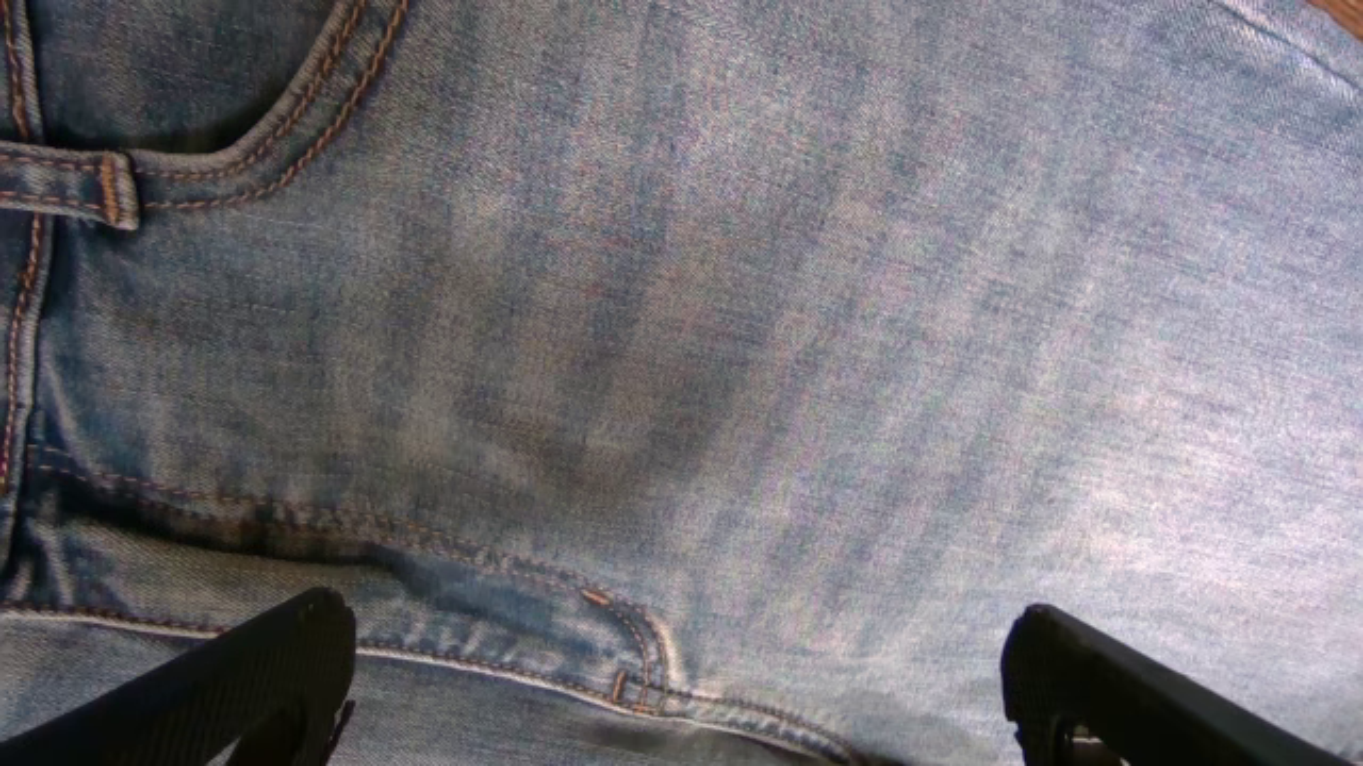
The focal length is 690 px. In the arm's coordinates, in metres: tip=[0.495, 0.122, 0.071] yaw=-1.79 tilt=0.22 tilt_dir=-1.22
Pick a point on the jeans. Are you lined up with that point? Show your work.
Jeans: at (712, 339)
Going straight down, the gripper lands at: (625, 422)
Error right in the picture ≈ 0.021 m
Error up in the picture ≈ 0.020 m
Picture right, in the arm's axes = (cos(yaw), sin(yaw)) = (cos(-1.79), sin(-1.79)) = (-0.217, -0.976)
Picture up, in the arm's axes = (-sin(yaw), cos(yaw)) = (0.976, -0.217)
Move = error right × picture right + error up × picture up = 0.021 × (-0.217, -0.976) + 0.020 × (0.976, -0.217) = (0.015, -0.025) m
New position = tip + move = (0.495, 0.122) + (0.015, -0.025) = (0.510, 0.097) m
Length of the move = √(0.015² + (-0.025)²) = 0.029 m
Lined up (within 0.02 m)? 0.029 ≥ 0.02, so no
